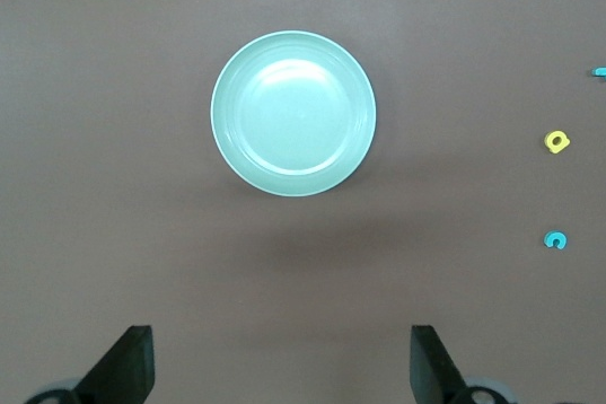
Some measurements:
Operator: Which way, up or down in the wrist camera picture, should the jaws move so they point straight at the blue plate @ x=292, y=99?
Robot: up
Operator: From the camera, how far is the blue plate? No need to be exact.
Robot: 21 inches
